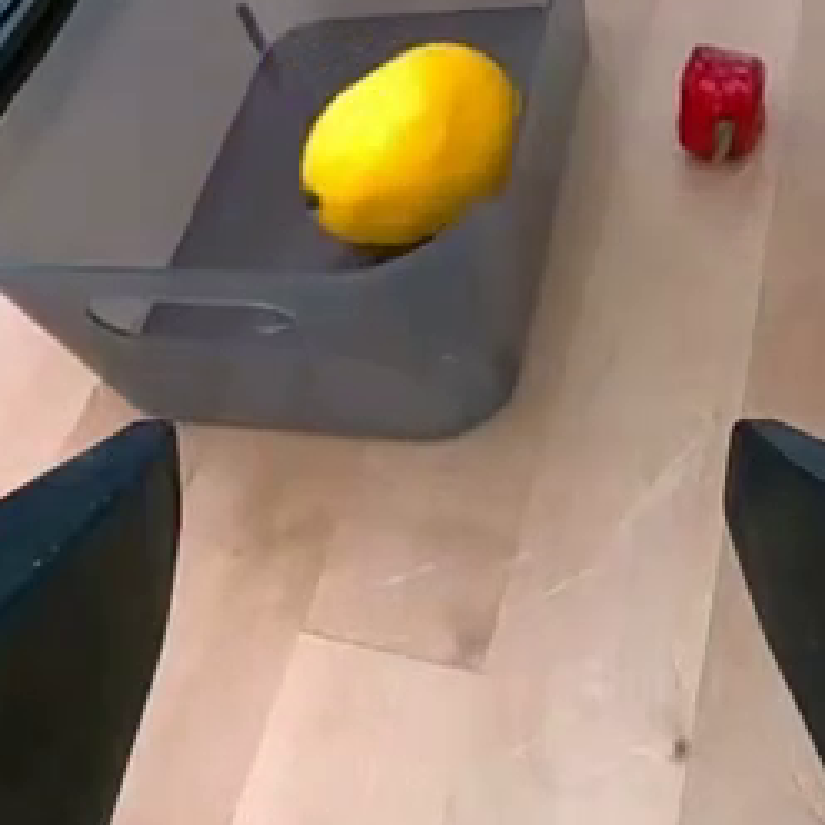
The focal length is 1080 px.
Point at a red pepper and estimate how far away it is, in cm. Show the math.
Position in the image: (726, 74)
Edge pixels: (721, 51), (721, 158)
Size in pixels = 158 − 51 = 107 px
Real size ≈ 3.0 cm
Distance from the camera = focal length × real size ÷ size in pixels = 1080 × 3.0 ÷ 107 = 30.3 cm
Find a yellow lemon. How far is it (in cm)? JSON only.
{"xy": [407, 151], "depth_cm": 28.5}
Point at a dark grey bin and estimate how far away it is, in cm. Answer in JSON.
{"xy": [134, 224], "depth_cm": 34.2}
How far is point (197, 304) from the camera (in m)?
0.245
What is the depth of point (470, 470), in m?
0.280
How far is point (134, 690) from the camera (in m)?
0.092
